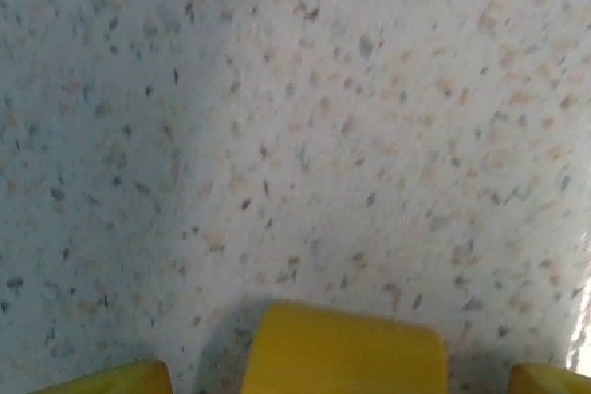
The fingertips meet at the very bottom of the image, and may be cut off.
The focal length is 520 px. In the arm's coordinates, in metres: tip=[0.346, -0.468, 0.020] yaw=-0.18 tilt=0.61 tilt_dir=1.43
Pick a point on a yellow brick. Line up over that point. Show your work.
Yellow brick: at (335, 378)
Spot straight below the gripper: (335, 387)
Error right in the picture ≈ 0.000 m
Error up in the picture ≈ 0.004 m
Picture right, in the arm's axes = (cos(yaw), sin(yaw)) = (cos(-0.18), sin(-0.18)) = (0.984, -0.179)
Picture up, in the arm's axes = (-sin(yaw), cos(yaw)) = (0.179, 0.984)
Move = error right × picture right + error up × picture up = 0.000 × (0.984, -0.179) + 0.004 × (0.179, 0.984) = (0.001, 0.004) m
Target = tip + move = (0.346, -0.468) + (0.001, 0.004) = (0.347, -0.464) m
Length of the move = √(0.001² + 0.004²) = 0.004 m
Lined up already (within 0.02 m)? 0.004 < 0.02, so yes
